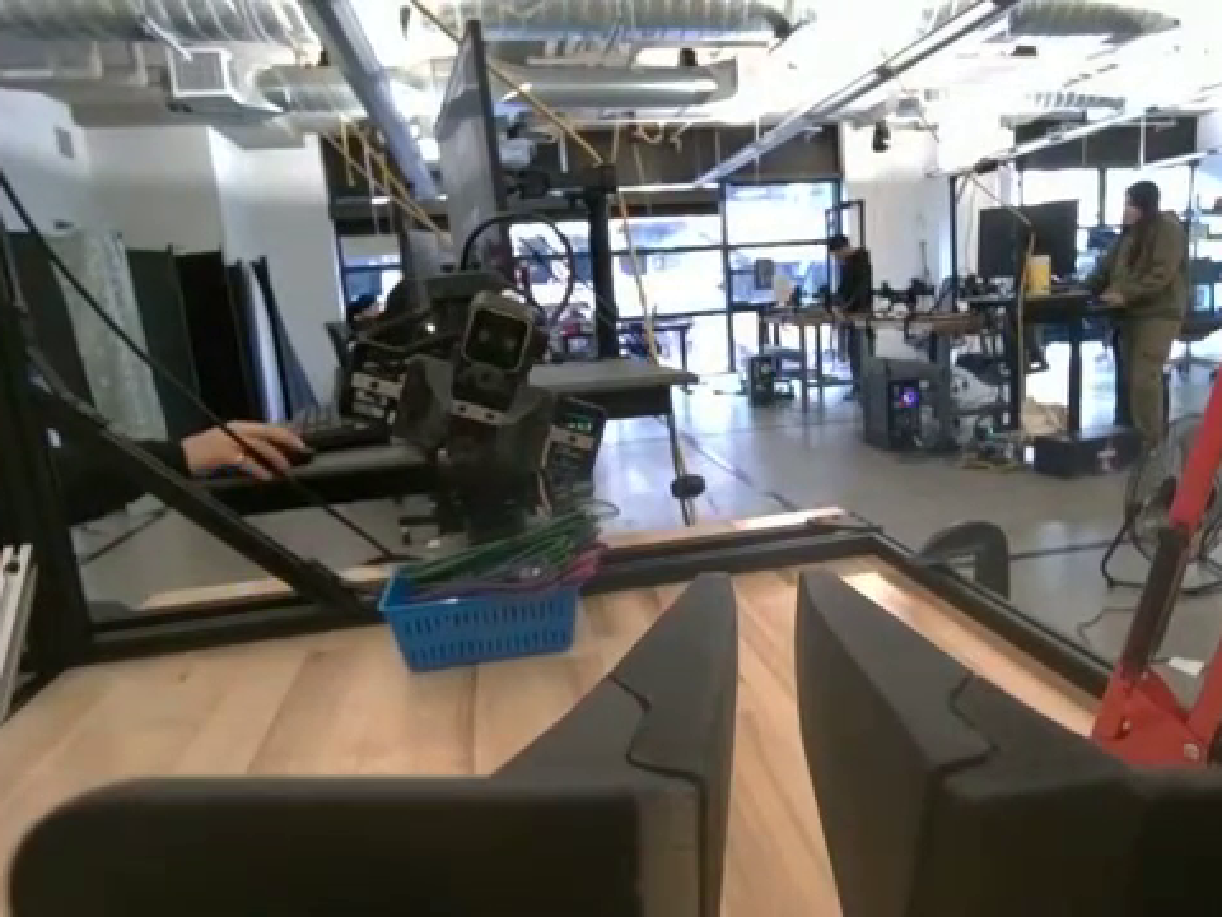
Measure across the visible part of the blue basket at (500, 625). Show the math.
Real span ≈ 13.8 cm
Opposite edges: (389, 621), (574, 634)
Apparent span = sqrt((574 - 389)^2 + (634 - 621)^2) = 185 px
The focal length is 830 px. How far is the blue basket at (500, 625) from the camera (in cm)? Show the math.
Depth = focal length * real span / apparent span = 830 * 13.8 / 185 = 61.9 cm
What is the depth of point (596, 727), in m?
0.064
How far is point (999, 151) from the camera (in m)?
5.599
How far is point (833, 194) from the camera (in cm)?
569.4
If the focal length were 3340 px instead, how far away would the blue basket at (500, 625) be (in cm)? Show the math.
Depth = focal length * real span / apparent span = 3340 * 13.8 / 185 = 249.1 cm
